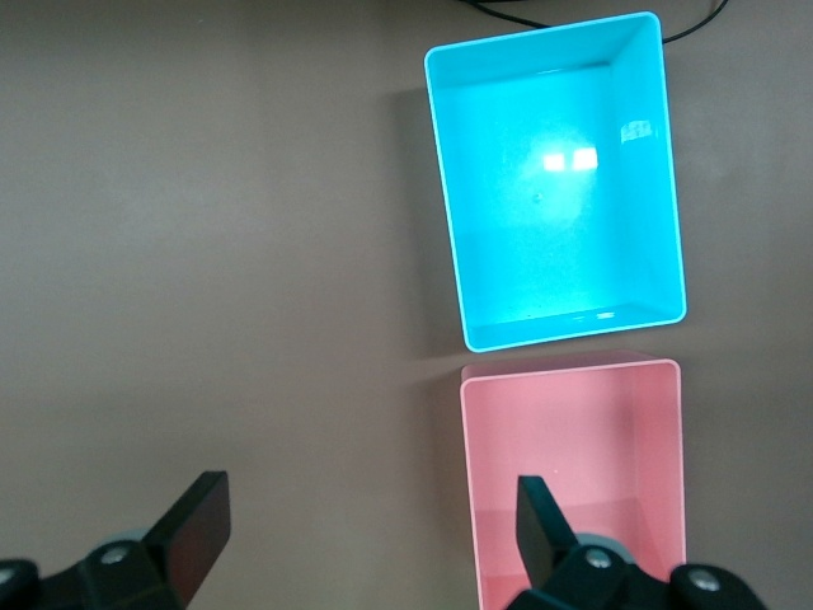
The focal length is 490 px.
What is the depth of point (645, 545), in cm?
63.7
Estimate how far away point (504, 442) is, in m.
0.648
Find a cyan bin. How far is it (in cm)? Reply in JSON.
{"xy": [554, 178], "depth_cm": 61.0}
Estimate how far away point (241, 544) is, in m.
0.670
